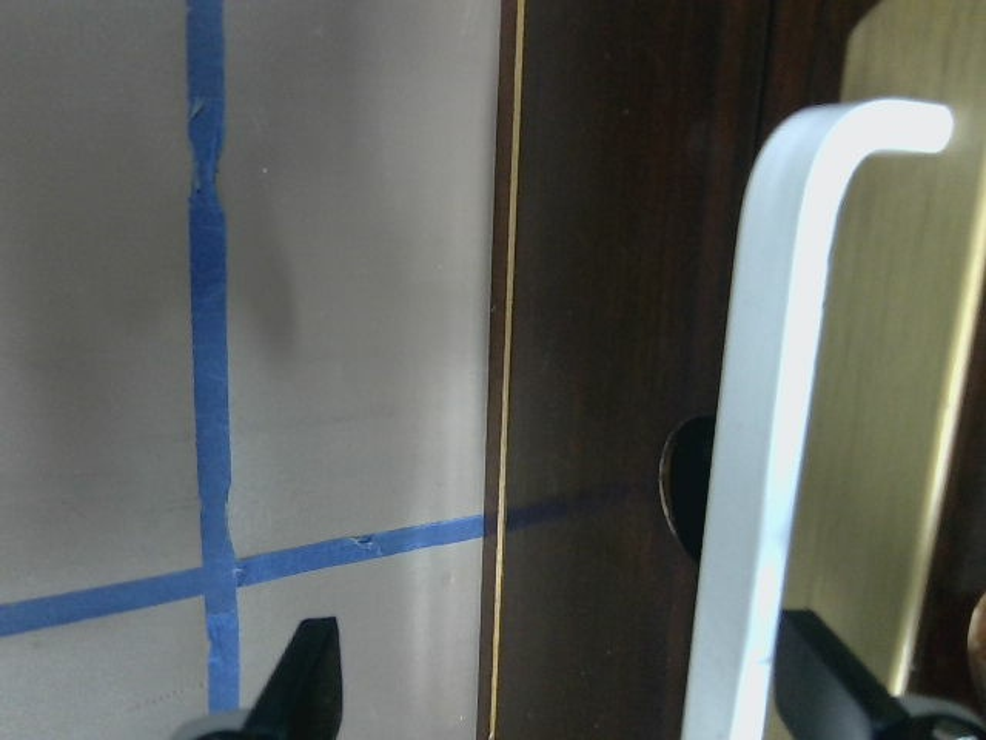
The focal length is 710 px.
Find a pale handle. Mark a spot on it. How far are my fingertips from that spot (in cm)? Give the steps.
Where the fingertips would meet: pixel (552, 629), depth: about 16.0 cm
Pale handle: pixel (771, 433), depth: about 11.2 cm
Ahead = object depth - fingertip depth = 11.2 - 16.0 = -4.8 cm
Right of the fingertips: about 3.1 cm
Down from the fingertips: about -4.8 cm
Distance = sqrt(ahead^2 + right^2 + down^2) = sqrt((-4.8)^2 + 3.1^2 + (-4.8)^2) = 7.5 cm
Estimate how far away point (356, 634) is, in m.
0.268
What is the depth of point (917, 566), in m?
0.123
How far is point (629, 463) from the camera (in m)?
0.208
